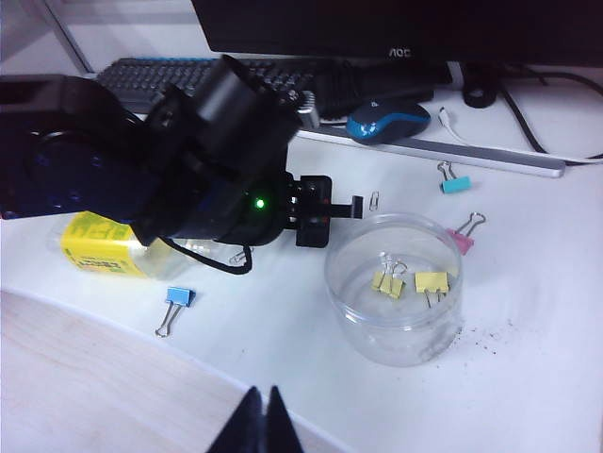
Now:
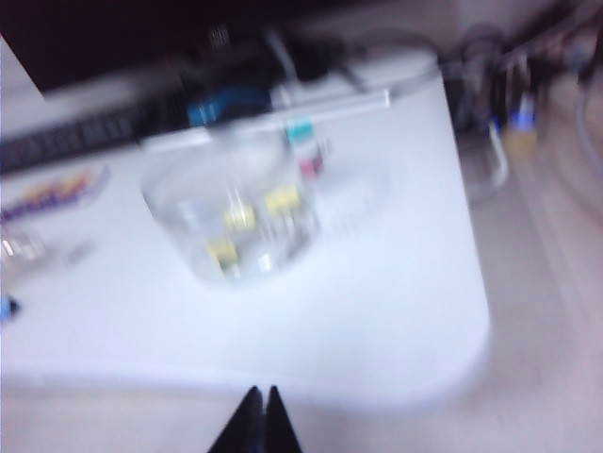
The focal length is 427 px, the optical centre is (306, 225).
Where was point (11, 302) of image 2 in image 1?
[191, 292]
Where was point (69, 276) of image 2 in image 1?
[235, 279]
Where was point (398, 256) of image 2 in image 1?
[531, 398]
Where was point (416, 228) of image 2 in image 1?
[555, 373]
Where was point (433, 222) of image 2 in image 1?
[572, 373]
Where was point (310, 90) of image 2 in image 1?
[473, 118]
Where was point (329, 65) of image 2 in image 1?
[498, 91]
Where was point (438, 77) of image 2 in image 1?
out of view
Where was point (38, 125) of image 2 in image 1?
[193, 59]
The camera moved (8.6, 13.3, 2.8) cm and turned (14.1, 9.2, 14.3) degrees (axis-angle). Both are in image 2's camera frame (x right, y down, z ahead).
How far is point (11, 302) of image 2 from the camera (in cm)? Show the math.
In image 1: (191, 292)
Lens distortion: small
With the camera's turn undone = (191, 292) rotated by (-14.1, -9.2, -14.3) degrees = (138, 454)
Shift in y = 454 - 302 = 152 px
Pixels from centre = 454 - 225 = 229 px
Depth = (focal length · move down - pixels from centre · move ahead) / shift = (427 · 13.3 - 229 · 2.8) / 152 = (5679.1 - 641.2) / 152 = 5037.9 / 152 = 33.1 cm
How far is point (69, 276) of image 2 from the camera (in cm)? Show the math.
In image 1: (235, 279)
Lens distortion: small
With the camera's turn undone = (235, 279) rotated by (-14.1, -9.2, -14.3) degrees = (186, 423)
Shift in y = 423 - 276 = 147 px
Pixels from centre = 423 - 225 = 198 px
Depth = (focal length · move down - pixels from centre · move ahead) / shift = (427 · 13.3 - 198 · 2.8) / 147 = (5679.1 - 554.4) / 147 = 5124.7 / 147 = 34.9 cm
